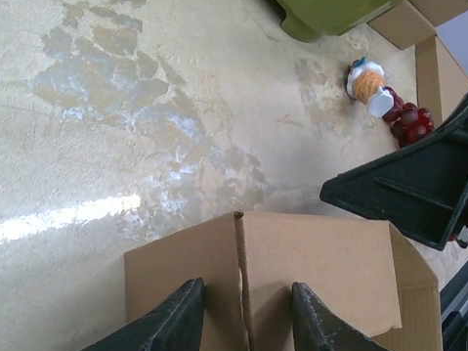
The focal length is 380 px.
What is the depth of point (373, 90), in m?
0.378
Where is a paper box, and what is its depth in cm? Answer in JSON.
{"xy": [402, 25], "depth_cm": 48.2}
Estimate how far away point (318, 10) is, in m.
0.320
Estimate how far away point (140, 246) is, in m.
0.197
